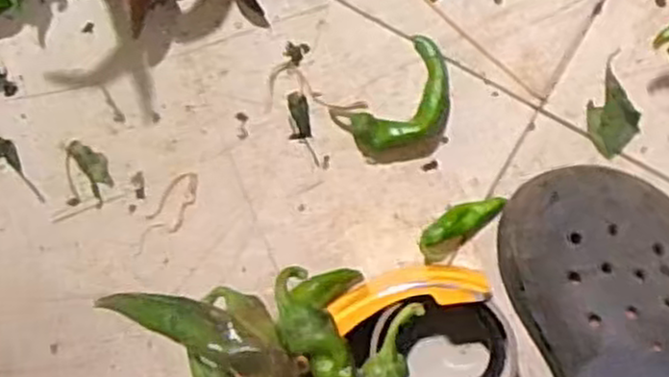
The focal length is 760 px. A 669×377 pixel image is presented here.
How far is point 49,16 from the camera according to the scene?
19.25 inches

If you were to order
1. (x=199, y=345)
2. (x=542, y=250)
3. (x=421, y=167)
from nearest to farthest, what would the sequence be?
(x=199, y=345) < (x=542, y=250) < (x=421, y=167)

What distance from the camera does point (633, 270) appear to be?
0.439 meters

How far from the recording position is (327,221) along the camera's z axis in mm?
495

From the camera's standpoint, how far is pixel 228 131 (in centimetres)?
49.4

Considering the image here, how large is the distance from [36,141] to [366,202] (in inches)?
8.84

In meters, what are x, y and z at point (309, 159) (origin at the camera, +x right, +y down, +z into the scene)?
(-0.017, -0.019, 0.490)

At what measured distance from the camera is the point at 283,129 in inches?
19.34

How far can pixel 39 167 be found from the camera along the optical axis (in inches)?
19.71

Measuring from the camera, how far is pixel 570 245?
1.452 ft

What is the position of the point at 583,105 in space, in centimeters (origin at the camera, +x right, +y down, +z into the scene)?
(15.6, -5.2, 48.2)

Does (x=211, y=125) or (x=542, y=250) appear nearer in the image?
(x=542, y=250)

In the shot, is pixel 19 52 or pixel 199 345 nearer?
pixel 199 345

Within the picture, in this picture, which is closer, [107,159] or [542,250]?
[542,250]

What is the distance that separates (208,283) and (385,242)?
0.121m

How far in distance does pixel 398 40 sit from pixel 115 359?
0.288 m

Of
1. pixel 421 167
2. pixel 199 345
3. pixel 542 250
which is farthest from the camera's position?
pixel 421 167

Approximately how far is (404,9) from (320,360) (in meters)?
0.237

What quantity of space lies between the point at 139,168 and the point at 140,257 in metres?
0.059

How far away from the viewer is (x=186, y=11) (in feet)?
1.594

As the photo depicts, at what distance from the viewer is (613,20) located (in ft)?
1.564

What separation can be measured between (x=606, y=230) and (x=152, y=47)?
0.987 ft

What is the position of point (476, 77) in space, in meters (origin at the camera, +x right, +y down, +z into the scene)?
(0.089, -0.070, 0.483)
